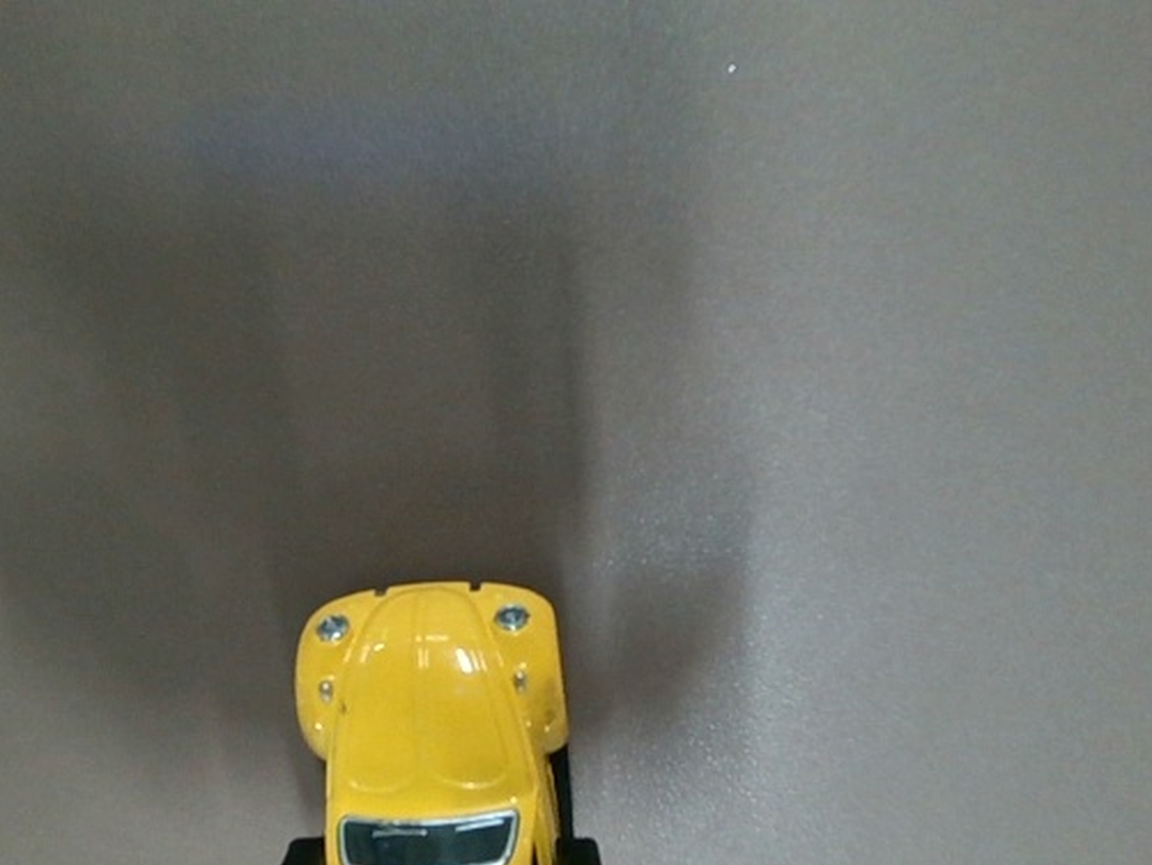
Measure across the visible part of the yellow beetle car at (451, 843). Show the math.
True size ~ 3.7 cm
Edges: (327, 843), (555, 843)
Apparent size = 555 - 327 = 228 px
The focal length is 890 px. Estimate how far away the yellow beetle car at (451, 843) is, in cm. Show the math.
Distance from the camera = focal length * true size / apparent size = 890 * 3.7 / 228 = 14.4 cm
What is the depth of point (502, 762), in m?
0.14
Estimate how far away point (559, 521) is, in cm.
15.6
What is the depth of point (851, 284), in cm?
14.5
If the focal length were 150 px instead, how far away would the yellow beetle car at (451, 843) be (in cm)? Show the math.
Distance from the camera = focal length * true size / apparent size = 150 * 3.7 / 228 = 2.4 cm
